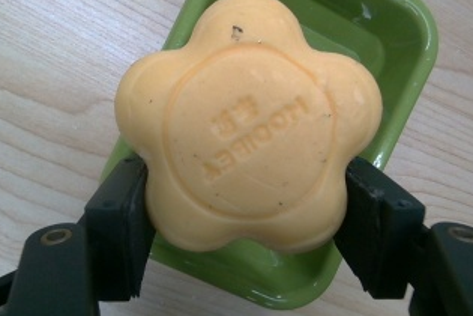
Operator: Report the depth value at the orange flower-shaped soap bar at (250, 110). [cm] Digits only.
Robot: 7.0
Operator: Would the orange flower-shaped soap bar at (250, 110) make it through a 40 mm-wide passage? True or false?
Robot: false
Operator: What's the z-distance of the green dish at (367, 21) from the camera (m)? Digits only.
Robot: 0.139
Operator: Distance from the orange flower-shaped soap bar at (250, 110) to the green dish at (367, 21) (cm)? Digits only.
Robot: 10.2
